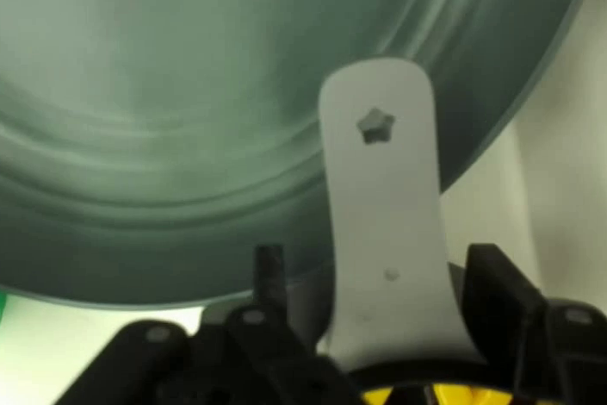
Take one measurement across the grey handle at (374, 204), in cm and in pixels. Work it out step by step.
Physical span: about 6.9 cm
Opposite edges: (350, 65), (401, 360)
Span in pixels = sqrt((401 - 350)^2 + (360 - 65)^2) = 299 px
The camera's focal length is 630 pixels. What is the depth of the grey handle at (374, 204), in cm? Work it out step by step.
Depth = focal length * physical span / span in pixels = 630 * 6.9 / 299 = 14.5 cm
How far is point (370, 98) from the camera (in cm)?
13.7
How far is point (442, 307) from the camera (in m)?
0.145
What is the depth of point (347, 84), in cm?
13.7
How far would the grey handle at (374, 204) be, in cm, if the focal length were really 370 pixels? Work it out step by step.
Depth = focal length * physical span / span in pixels = 370 * 6.9 / 299 = 8.5 cm
